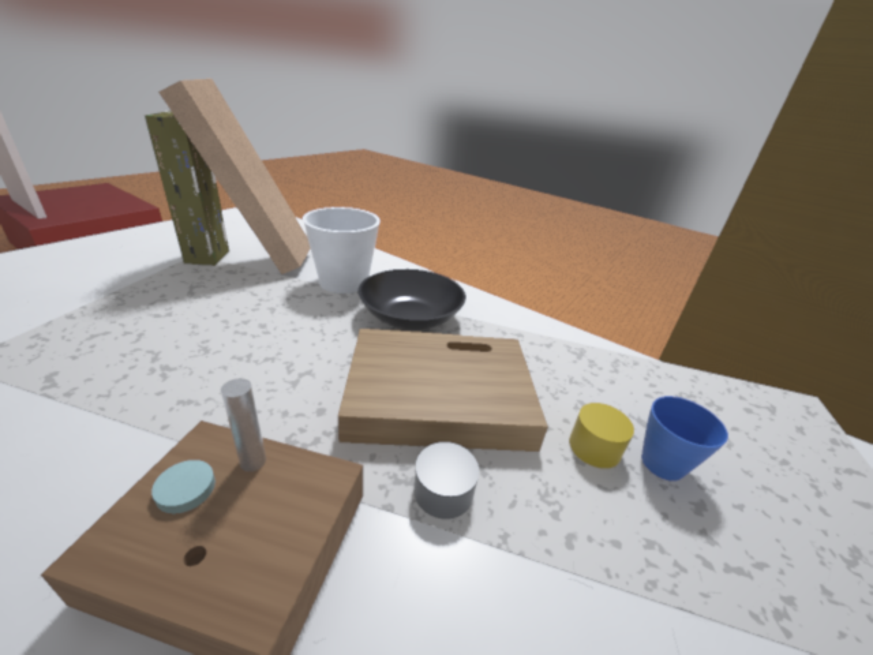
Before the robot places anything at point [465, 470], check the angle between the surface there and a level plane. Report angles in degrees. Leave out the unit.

0

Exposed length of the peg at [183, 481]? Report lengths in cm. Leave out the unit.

0.6

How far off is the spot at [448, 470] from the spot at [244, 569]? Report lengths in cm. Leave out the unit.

11.4

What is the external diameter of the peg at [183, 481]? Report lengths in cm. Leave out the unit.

2.7

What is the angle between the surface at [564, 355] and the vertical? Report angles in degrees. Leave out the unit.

90

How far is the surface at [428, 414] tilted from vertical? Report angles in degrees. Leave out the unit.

88

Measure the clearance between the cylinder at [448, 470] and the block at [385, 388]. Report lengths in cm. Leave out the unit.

1.6

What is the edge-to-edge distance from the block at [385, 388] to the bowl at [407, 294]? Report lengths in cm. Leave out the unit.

1.4

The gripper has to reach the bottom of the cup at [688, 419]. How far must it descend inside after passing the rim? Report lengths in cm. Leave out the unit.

4.2

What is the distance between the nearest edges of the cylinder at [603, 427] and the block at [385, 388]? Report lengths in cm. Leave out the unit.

2.4

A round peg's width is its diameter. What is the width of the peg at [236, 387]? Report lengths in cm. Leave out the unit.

1.4

